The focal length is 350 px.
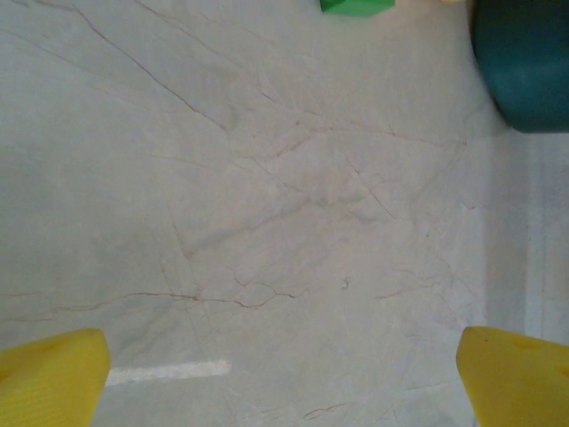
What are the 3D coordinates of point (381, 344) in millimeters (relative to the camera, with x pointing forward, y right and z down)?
(217, 64, 81)

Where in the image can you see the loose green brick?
[355, 5]

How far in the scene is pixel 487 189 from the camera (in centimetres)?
30.0

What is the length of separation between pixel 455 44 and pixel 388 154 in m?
0.112

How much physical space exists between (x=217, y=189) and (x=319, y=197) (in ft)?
0.187

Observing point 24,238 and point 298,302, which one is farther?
point 298,302

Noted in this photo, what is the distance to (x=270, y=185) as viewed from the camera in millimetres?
154

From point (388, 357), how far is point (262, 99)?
17.7cm

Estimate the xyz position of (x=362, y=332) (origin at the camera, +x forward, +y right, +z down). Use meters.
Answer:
(0.204, 0.048, 0.069)

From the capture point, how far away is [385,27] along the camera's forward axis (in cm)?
19.6

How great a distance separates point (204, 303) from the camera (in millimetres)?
138

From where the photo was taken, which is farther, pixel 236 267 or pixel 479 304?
pixel 479 304

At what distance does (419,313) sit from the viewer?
0.797 feet

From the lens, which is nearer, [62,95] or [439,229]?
[62,95]

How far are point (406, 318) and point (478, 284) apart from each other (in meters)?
0.114

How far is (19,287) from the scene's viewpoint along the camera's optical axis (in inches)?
3.94

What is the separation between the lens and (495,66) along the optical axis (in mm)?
248

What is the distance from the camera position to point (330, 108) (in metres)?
0.173
